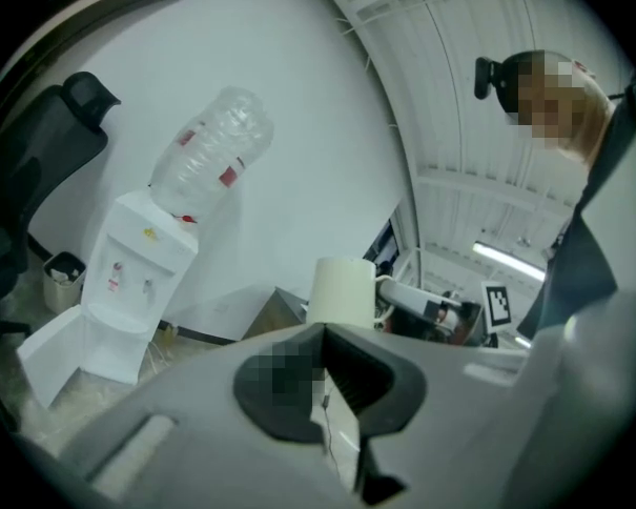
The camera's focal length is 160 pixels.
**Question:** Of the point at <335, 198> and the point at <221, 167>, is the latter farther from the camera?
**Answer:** no

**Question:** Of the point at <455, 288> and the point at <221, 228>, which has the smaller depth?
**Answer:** the point at <221, 228>

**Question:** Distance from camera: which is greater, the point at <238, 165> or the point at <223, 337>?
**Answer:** the point at <223, 337>

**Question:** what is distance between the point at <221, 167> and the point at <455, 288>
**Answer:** approximately 5.17 meters

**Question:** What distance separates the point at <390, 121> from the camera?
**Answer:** approximately 1.28 meters

